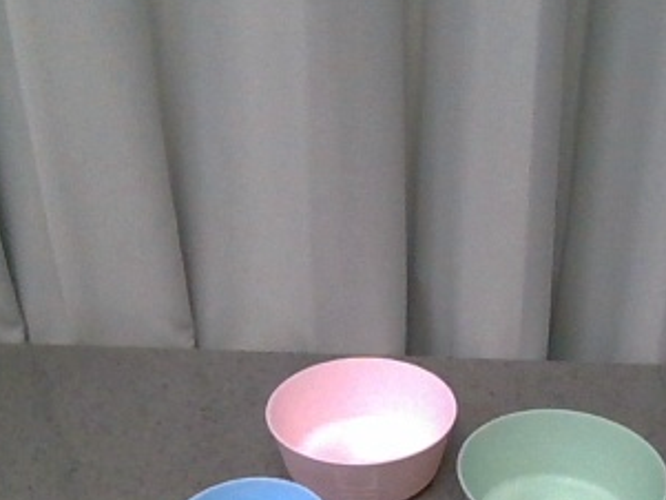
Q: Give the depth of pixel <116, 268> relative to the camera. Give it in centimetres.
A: The camera's distance to pixel <116, 268> comes out to 70.2cm.
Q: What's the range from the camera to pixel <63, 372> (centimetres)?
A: The camera sees pixel <63, 372> at a depth of 69.8cm.
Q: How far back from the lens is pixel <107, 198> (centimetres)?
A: The depth at pixel <107, 198> is 67.3cm.
